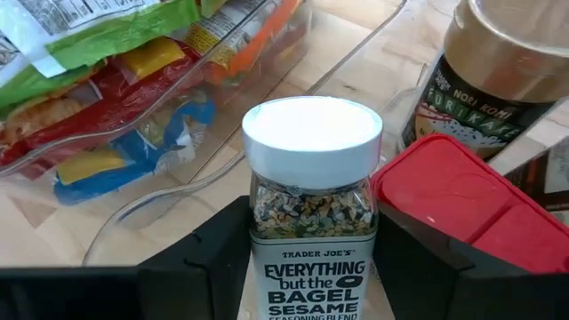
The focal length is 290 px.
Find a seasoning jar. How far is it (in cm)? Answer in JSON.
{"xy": [313, 134], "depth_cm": 8.4}
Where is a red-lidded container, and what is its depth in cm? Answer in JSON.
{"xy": [437, 182], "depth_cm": 10.9}
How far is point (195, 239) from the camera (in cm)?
7.0
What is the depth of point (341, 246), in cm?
8.9
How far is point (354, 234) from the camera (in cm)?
8.7
